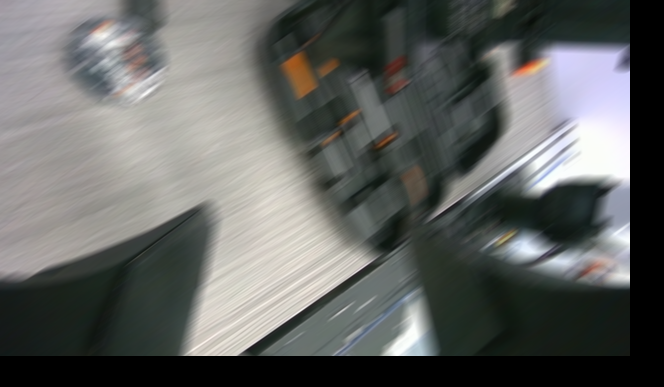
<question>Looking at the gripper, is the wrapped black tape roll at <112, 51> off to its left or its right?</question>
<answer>left</answer>
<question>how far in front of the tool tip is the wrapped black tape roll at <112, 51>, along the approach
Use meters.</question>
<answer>approx. 0.108 m</answer>
